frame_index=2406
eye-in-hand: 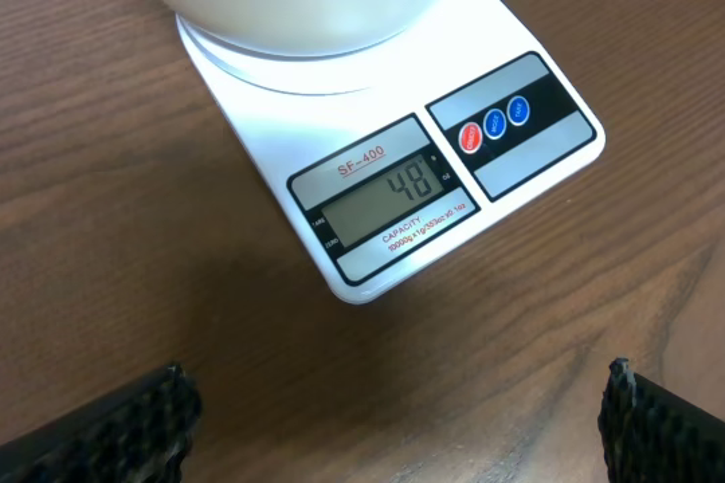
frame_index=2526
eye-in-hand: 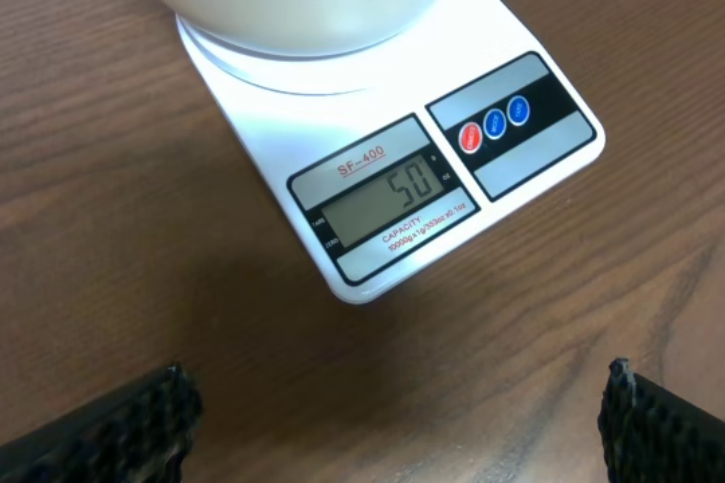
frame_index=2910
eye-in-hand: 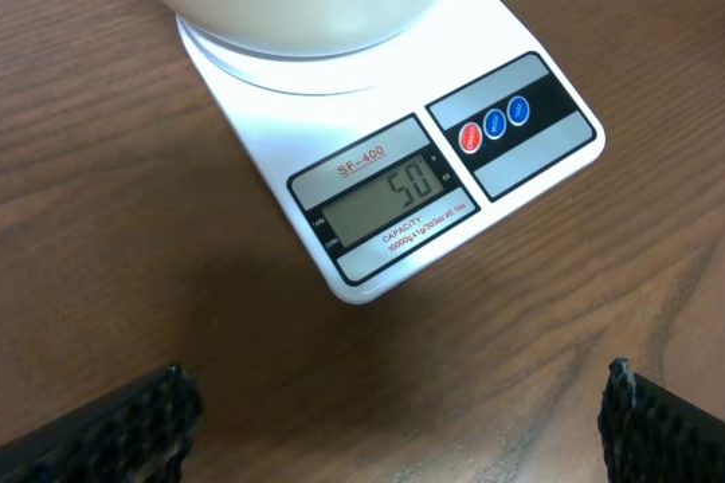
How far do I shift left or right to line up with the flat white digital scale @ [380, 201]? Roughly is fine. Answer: Left: 9 mm
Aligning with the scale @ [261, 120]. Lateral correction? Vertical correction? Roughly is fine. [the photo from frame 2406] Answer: Left: 62 mm, up: 36 mm
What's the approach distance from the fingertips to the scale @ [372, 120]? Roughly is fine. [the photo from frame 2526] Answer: 130 mm
